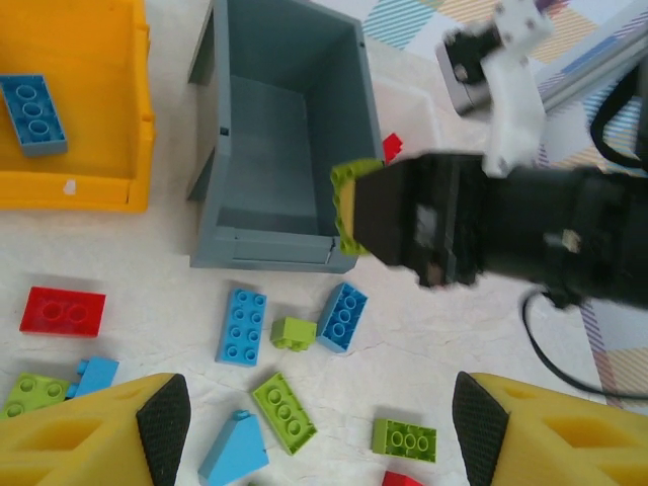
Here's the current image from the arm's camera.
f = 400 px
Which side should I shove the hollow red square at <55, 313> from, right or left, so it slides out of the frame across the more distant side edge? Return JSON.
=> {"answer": "left"}
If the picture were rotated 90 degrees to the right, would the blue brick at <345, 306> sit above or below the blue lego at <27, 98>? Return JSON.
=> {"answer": "below"}
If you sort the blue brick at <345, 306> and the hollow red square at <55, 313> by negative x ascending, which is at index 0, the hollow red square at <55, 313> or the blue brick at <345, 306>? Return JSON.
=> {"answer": "the blue brick"}
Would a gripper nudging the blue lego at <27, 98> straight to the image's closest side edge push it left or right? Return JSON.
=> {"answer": "left"}
